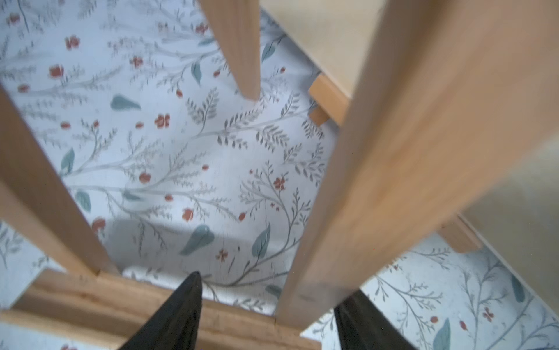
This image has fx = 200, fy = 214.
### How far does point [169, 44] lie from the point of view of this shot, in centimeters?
24.3 centimeters

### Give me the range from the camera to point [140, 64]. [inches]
9.0 inches

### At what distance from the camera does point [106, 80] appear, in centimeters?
21.8 centimeters

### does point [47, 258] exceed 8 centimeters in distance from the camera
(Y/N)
Y

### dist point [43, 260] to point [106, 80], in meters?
0.172 meters

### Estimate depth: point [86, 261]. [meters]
0.113 meters

